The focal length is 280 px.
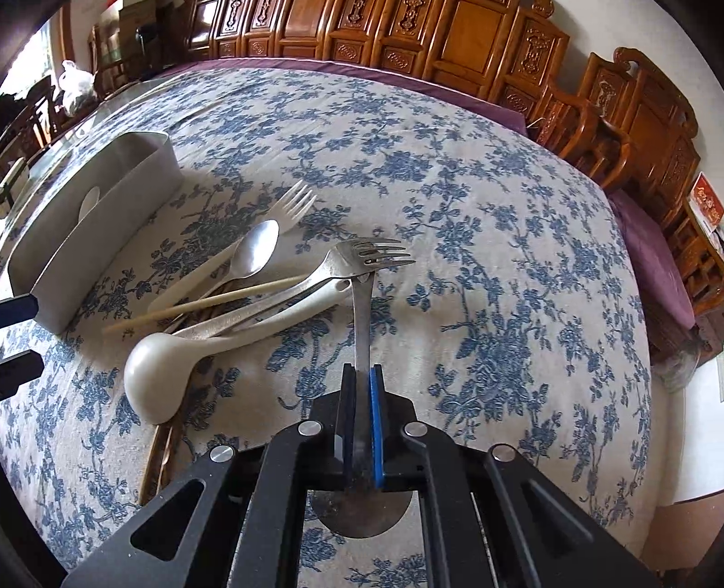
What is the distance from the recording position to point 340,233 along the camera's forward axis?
0.693 feet

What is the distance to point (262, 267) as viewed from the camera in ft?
0.566

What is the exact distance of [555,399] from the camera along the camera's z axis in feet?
0.527

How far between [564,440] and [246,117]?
491mm

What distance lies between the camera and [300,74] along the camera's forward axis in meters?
0.430

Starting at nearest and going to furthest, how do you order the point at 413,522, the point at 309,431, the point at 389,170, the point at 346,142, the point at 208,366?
the point at 309,431, the point at 413,522, the point at 208,366, the point at 389,170, the point at 346,142

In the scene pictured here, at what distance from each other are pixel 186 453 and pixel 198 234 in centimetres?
16.2

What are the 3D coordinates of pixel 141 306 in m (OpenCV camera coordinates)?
(-0.161, 0.008, 0.159)

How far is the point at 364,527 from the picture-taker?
84 millimetres

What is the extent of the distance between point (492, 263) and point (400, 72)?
1073 mm

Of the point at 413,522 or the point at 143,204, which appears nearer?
the point at 413,522

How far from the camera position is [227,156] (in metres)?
0.255

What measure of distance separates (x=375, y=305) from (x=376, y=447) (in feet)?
0.379

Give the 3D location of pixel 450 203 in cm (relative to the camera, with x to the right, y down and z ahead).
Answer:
(8.3, -8.6, 24.8)

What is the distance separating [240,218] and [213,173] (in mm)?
85

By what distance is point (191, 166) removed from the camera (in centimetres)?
24.3

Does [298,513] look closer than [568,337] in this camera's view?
Yes

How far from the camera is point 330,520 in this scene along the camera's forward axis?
0.269 feet

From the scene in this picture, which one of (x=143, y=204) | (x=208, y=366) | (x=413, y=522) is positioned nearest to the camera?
(x=413, y=522)

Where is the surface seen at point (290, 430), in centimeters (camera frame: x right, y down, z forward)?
(-2.1, 4.1, 7.6)

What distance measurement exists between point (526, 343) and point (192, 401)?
0.229 metres

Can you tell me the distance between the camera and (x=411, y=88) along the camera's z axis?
0.729 m

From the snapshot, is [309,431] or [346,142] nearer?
[309,431]
